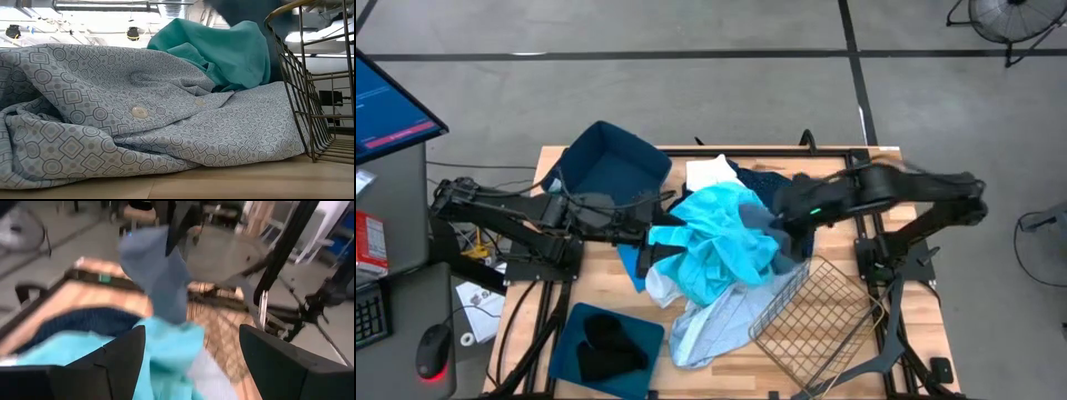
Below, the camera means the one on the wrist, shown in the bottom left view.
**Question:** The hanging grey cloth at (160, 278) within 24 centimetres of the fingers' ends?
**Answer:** Yes.

